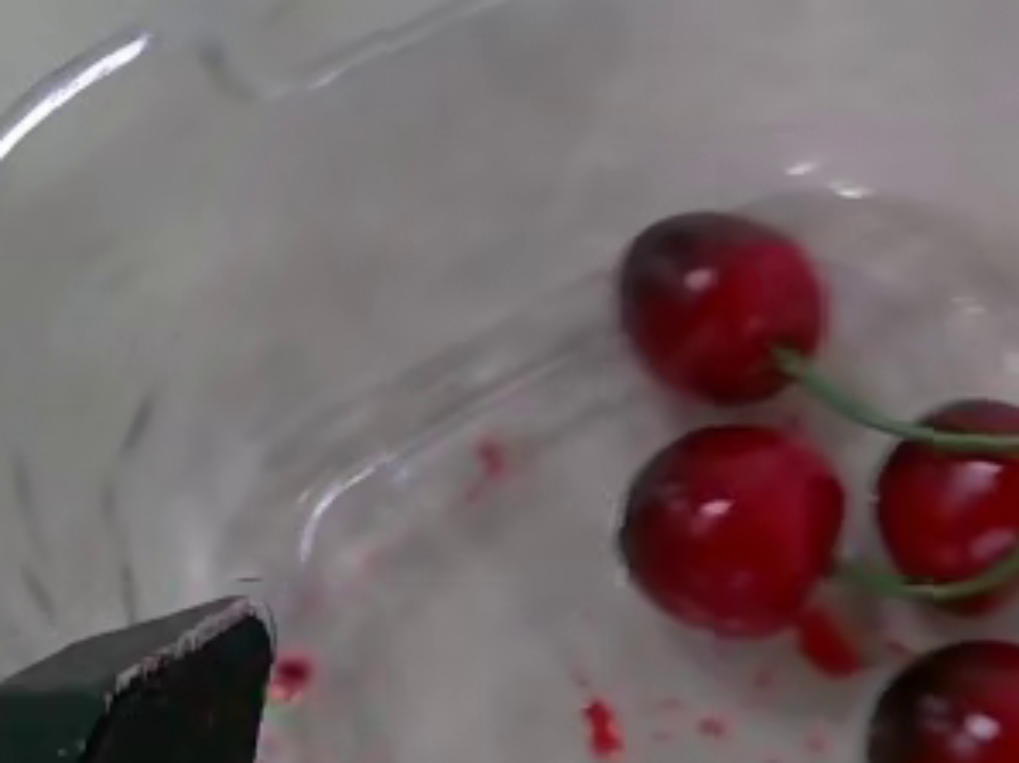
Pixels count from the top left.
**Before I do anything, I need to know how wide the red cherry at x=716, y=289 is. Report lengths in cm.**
About 2.9 cm.

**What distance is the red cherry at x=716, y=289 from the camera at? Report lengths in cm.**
About 18.5 cm.

